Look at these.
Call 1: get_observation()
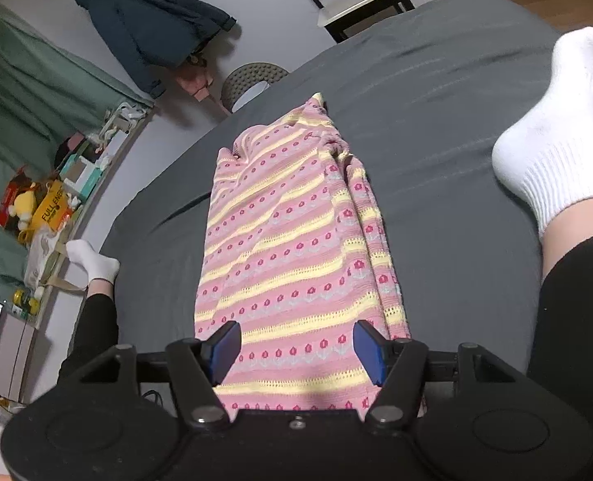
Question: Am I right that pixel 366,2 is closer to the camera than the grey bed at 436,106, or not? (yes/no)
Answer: no

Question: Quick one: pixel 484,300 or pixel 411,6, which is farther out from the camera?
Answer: pixel 411,6

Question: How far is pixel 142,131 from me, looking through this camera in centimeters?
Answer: 139.5 centimeters

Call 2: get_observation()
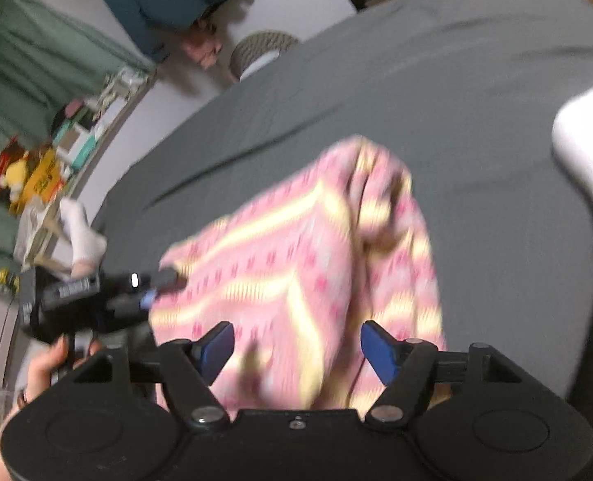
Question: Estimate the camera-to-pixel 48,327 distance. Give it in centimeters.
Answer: 19.1 centimeters

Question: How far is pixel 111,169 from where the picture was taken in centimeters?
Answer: 109.2 centimeters

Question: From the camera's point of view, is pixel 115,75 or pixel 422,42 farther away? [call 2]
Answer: pixel 115,75

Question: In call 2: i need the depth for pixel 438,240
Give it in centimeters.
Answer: 16.5 centimeters

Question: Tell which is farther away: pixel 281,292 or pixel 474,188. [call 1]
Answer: pixel 281,292

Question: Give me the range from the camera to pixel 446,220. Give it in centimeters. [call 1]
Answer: 23.0 centimeters

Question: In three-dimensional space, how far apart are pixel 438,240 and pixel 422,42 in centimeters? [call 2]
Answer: 24.6 centimeters

